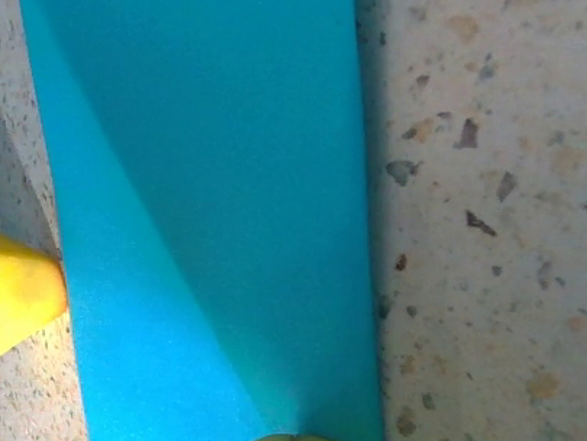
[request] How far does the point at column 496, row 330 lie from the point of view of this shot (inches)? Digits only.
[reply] 2.6
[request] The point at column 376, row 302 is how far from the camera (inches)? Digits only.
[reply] 3.0
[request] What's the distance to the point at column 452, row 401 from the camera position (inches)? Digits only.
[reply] 2.8
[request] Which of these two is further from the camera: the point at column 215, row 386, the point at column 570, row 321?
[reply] point at column 215, row 386
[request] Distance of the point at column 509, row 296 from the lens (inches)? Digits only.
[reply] 2.5
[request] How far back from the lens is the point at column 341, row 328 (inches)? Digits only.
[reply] 3.2
